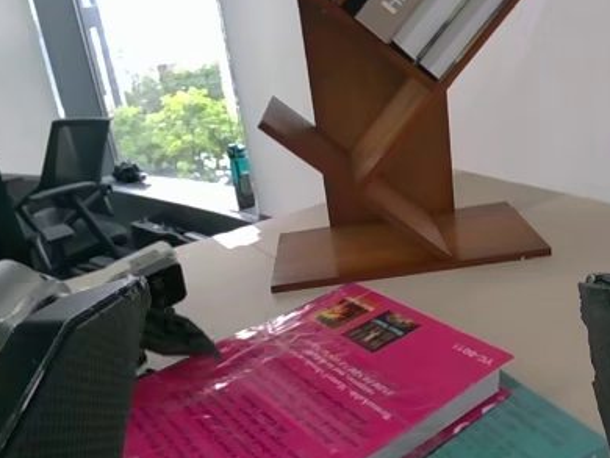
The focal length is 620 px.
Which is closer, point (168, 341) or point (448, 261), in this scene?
point (168, 341)

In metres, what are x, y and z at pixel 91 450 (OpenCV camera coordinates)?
(-0.026, 0.027, 0.075)

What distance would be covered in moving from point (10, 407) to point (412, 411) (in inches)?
11.60

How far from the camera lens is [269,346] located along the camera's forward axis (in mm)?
427

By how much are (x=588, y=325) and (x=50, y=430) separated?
0.264 ft

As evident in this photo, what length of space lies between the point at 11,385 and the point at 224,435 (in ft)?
0.974

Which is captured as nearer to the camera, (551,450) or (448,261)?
(551,450)

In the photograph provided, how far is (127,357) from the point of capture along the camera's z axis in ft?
0.296

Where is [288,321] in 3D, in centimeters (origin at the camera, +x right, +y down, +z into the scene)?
(-1.2, 6.8, 45.5)

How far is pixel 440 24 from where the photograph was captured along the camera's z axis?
1.807ft

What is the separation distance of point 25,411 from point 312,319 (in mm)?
388

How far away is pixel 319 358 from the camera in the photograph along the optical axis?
399mm

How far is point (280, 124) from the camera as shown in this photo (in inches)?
25.05

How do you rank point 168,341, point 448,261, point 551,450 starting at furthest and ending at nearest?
point 448,261 > point 168,341 > point 551,450

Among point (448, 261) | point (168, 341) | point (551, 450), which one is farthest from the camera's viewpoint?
point (448, 261)

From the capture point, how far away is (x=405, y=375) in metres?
0.364

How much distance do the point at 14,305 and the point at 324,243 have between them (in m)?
0.366

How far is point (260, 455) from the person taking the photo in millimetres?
324

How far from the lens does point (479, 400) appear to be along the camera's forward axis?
35.4cm

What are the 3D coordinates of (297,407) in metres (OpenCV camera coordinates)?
(-0.004, 0.103, 0.356)

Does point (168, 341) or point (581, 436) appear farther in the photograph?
point (168, 341)

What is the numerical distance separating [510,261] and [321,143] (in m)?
0.232

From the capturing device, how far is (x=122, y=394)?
8.7cm
